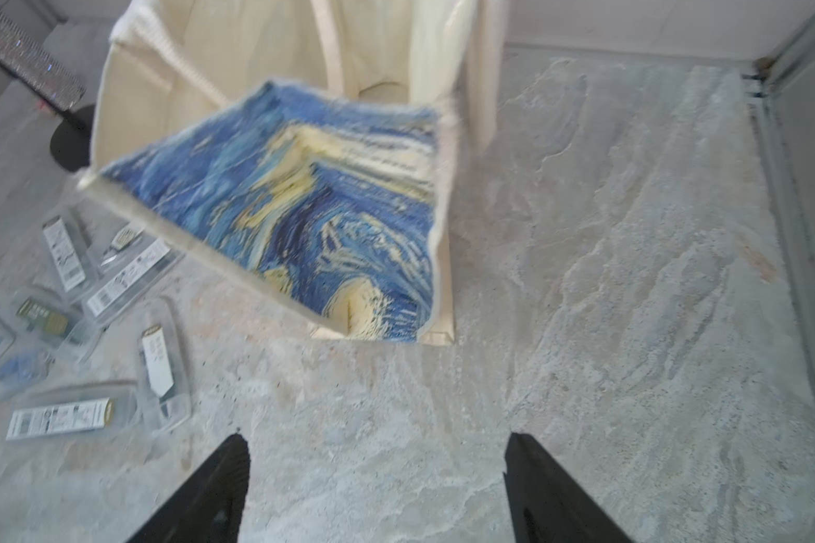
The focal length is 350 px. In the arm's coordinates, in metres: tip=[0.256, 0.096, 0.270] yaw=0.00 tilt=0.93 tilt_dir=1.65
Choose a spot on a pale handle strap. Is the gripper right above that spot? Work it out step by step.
Pale handle strap: at (138, 27)
Spot straight below the gripper: (408, 438)
Gap right in the picture ≈ -0.120 m
Gap up in the picture ≈ 0.169 m
Picture right, in the arm's axes = (cos(yaw), sin(yaw)) = (cos(0.00), sin(0.00)) = (1.000, 0.000)
Picture up, in the arm's axes = (-sin(yaw), cos(yaw)) = (0.000, 1.000)
Move = gap right × picture right + gap up × picture up = -0.120 × (1.000, 0.000) + 0.169 × (0.000, 1.000) = (-0.120, 0.169) m
Goal = tip + move = (0.256, 0.096) + (-0.120, 0.169) = (0.136, 0.265) m
Length of the move = √((-0.120)² + 0.169²) = 0.207 m
Lined up (within 0.02 m)? 0.207 ≥ 0.02, so no
